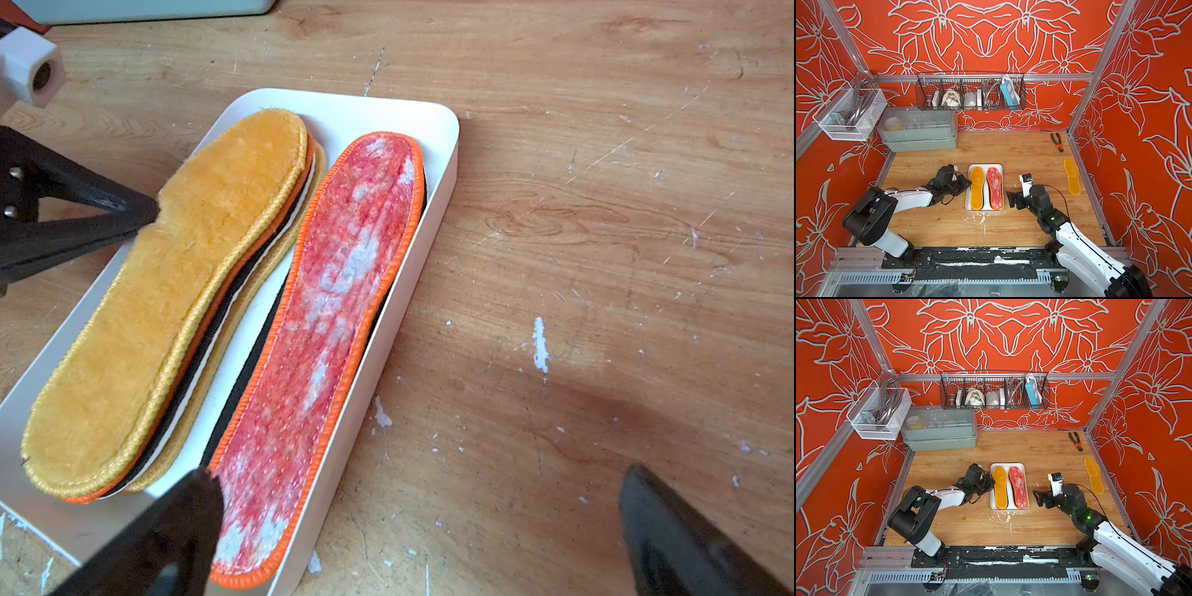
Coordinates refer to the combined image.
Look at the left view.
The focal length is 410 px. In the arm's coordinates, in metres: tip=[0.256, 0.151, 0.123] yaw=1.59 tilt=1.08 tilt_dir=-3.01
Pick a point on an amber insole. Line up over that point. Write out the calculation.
Amber insole: pixel (171, 303)
Spot straight below the gripper: (469, 524)
Offset right in the image ≈ -0.161 m
Offset up in the image ≈ 0.100 m
Image right, in the arm's axes = (cos(yaw), sin(yaw)) = (cos(1.59), sin(1.59)) = (-0.019, 1.000)
Image up, in the arm's axes = (-sin(yaw), cos(yaw)) = (-1.000, -0.019)
Move = offset right * image right + offset up * image up = -0.161 * (-0.019, 1.000) + 0.100 * (-1.000, -0.019) = (-0.097, -0.163) m
New position = tip + move = (0.256, 0.151) + (-0.097, -0.163) = (0.159, -0.012) m
Distance to move = sqrt((-0.097)^2 + (-0.163)^2) = 0.190 m
Lined up to begin with (within 0.02 m)? 0.190 >= 0.02, so no
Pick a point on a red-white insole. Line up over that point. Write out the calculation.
Red-white insole: pixel (331, 329)
Spot straight below the gripper: (469, 524)
Offset right in the image ≈ -0.063 m
Offset up in the image ≈ 0.079 m
Image right, in the arm's axes = (cos(yaw), sin(yaw)) = (cos(1.59), sin(1.59)) = (-0.019, 1.000)
Image up, in the arm's axes = (-sin(yaw), cos(yaw)) = (-1.000, -0.019)
Move = offset right * image right + offset up * image up = -0.063 * (-0.019, 1.000) + 0.079 * (-1.000, -0.019) = (-0.078, -0.065) m
New position = tip + move = (0.256, 0.151) + (-0.078, -0.065) = (0.178, 0.086) m
Distance to move = sqrt((-0.078)^2 + (-0.065)^2) = 0.102 m
Lined up to begin with (within 0.02 m)? 0.102 >= 0.02, so no
